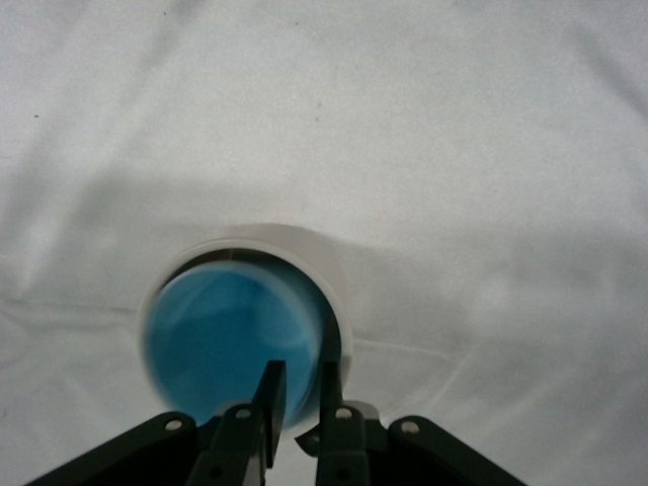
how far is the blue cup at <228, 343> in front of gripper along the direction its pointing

0.012m.

